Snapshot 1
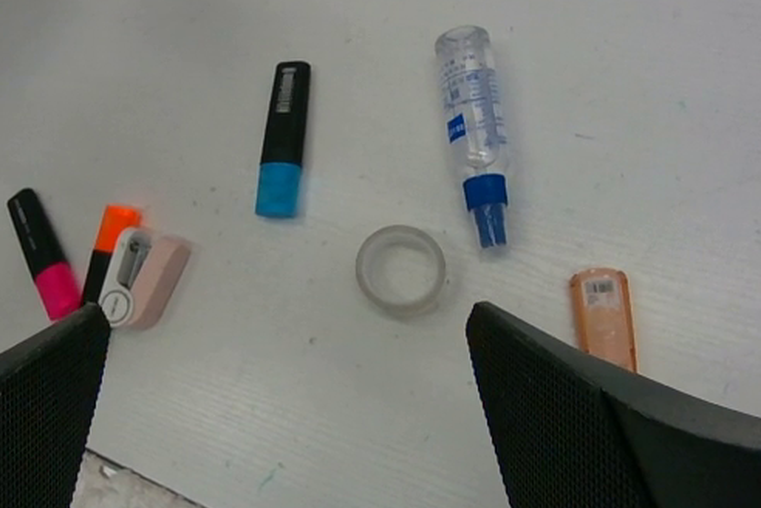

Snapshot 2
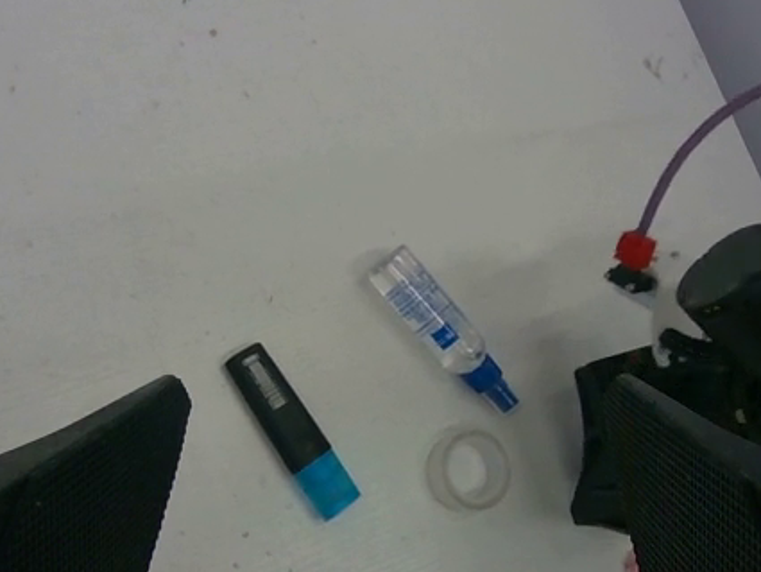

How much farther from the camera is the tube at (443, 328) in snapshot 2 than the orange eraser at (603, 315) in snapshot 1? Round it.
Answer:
13 centimeters
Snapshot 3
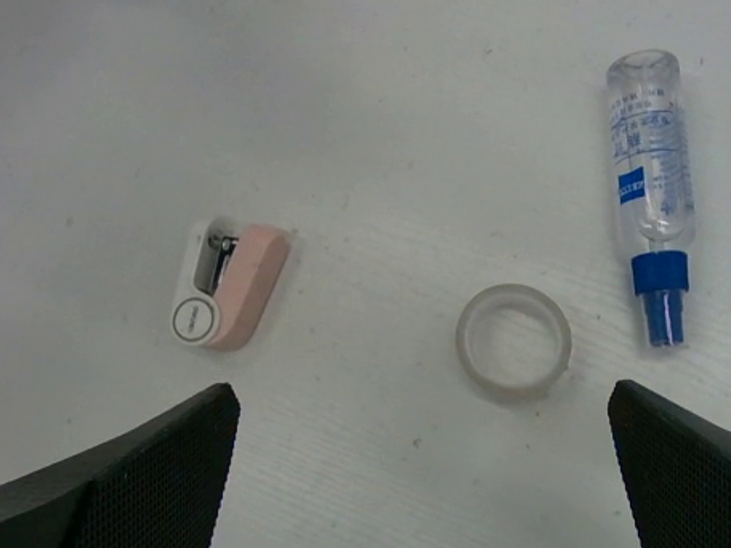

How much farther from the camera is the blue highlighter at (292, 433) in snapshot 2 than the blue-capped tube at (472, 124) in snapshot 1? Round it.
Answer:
5 centimeters
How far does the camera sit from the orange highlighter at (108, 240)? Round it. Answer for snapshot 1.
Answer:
41 centimeters
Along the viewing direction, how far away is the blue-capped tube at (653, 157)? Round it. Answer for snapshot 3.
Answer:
26 centimeters
